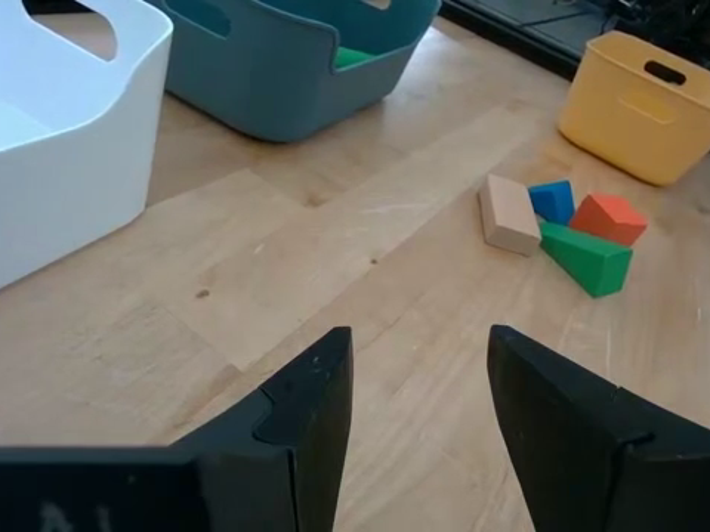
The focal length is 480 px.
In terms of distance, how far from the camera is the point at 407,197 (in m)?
0.288

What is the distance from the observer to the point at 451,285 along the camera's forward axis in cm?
23.7

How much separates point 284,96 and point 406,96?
177mm

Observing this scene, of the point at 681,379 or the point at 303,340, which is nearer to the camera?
the point at 303,340

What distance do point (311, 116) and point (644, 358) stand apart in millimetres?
224

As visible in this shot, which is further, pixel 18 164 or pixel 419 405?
pixel 419 405

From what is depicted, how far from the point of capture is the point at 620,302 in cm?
27.0

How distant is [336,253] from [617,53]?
0.451m

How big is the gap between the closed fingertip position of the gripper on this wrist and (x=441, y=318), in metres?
0.113

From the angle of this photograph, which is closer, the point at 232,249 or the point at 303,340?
the point at 303,340

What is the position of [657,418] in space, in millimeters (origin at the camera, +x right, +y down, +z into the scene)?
(41, 21, 62)

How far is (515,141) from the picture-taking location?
1.333 ft

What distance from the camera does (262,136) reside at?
0.924ft

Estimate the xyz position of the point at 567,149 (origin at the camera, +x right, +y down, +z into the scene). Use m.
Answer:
(0.192, -0.105, 0.426)

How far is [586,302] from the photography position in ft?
0.854

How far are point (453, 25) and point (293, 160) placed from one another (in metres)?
0.485

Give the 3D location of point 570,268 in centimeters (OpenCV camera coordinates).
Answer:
(12.6, 0.1, 27.4)

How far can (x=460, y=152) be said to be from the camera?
14.06 inches

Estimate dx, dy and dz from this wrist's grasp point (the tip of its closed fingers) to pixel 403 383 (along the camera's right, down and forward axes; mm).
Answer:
(5, 26, 76)

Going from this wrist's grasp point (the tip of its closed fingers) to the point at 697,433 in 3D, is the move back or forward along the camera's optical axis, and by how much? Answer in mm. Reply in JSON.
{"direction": "back", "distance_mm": 51}

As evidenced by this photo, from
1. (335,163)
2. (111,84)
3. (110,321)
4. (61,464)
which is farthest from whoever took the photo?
(335,163)

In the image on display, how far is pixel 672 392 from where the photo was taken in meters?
0.224

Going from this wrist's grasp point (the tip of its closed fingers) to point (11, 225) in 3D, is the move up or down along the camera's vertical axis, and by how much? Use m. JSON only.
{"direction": "up", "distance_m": 0.033}

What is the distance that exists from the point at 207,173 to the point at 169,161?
0.020m

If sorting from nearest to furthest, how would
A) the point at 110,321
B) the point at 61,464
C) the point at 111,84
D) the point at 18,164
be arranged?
the point at 61,464
the point at 18,164
the point at 110,321
the point at 111,84

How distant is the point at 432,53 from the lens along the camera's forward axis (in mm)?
525

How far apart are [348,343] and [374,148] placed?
24.6cm
